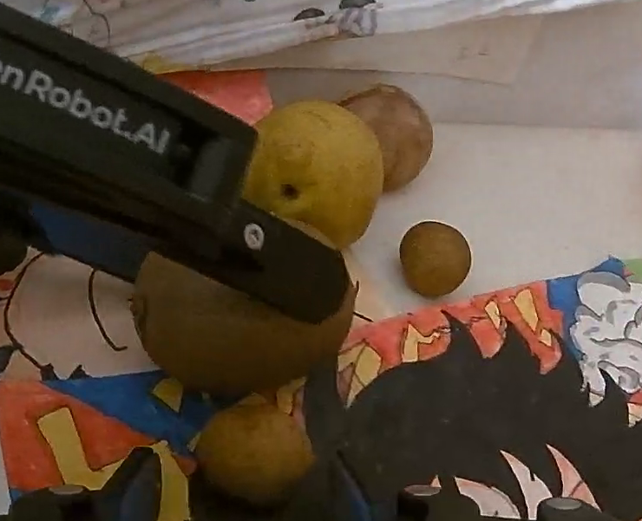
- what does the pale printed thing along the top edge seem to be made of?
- it looks like it's made of soft fabric.
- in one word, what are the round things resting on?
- drawings
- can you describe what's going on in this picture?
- a black robot gripper is reaching in from the left over a large brown fruit. a yellow-green fruit and a few smaller round brown ones sit around it, on top of colourful cartoon artwork. there's some pale patterned material along the top.
- I need to know which of the kiwi at (239, 329) and the coloured cartoon drawings at (543, 405) is farther from the camera.
- The coloured cartoon drawings lie farther out.
